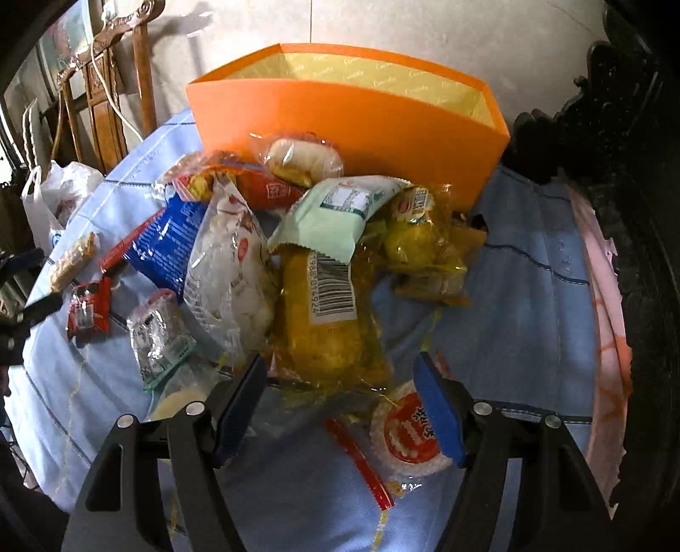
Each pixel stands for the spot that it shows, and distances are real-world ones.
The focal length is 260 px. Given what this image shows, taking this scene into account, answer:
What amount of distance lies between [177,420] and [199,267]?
0.098 m

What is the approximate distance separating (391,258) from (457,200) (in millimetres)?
123

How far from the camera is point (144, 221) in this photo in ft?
0.732

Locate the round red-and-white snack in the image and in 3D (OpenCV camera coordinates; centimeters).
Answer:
(410, 433), at (4.5, 9.5, 15.1)

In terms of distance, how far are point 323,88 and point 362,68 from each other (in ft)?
0.719

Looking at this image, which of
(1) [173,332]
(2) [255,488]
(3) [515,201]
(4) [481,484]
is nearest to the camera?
(4) [481,484]

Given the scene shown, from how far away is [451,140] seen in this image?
0.620 ft

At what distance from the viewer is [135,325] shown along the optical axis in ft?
0.545

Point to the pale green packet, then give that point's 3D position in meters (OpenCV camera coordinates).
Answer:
[336, 217], at (-0.003, -0.043, 0.152)

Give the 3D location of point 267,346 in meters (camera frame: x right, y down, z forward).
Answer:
(-0.044, 0.034, 0.147)

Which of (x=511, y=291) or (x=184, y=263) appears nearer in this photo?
(x=184, y=263)

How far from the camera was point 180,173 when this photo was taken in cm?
23.5

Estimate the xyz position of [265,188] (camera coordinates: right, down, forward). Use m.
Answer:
(-0.065, -0.085, 0.205)

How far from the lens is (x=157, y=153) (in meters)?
0.304

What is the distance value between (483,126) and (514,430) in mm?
217

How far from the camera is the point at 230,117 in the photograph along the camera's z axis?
22.8cm

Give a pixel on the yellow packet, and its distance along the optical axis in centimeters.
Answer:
(327, 336), 12.8 centimeters

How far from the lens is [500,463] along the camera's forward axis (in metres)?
0.047

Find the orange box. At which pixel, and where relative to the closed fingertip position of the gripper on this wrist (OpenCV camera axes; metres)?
(383, 123), offset (0.035, -0.182, 0.068)

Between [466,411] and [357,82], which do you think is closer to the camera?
[466,411]

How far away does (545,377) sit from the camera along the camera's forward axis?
180 millimetres
